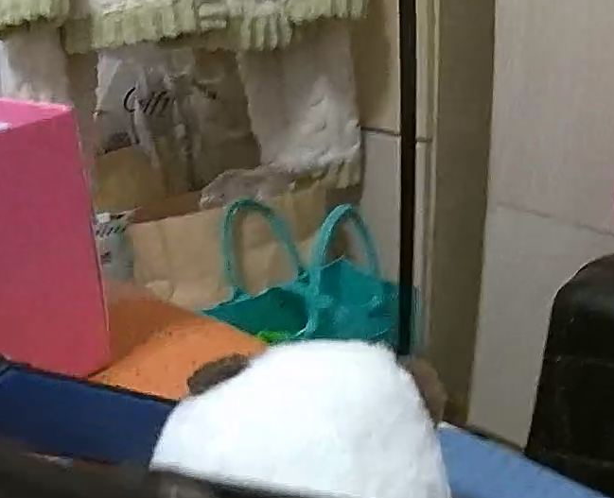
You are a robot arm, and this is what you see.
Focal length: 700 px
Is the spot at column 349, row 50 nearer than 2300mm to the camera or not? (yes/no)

yes

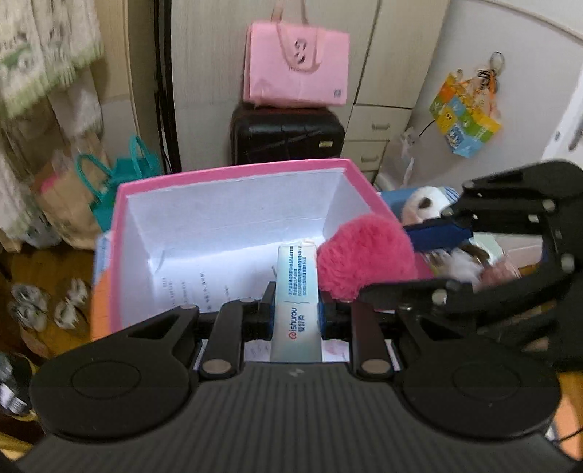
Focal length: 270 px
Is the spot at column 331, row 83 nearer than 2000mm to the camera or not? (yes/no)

yes

